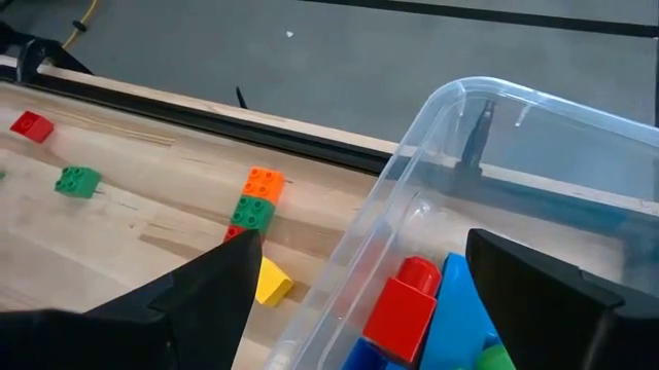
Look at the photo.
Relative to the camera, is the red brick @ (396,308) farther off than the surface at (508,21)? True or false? False
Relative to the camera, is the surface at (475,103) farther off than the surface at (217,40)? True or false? False
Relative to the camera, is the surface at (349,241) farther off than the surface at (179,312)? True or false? True
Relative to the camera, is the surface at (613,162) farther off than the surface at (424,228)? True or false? False
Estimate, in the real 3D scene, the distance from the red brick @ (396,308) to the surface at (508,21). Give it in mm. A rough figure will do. Approximately 1783mm
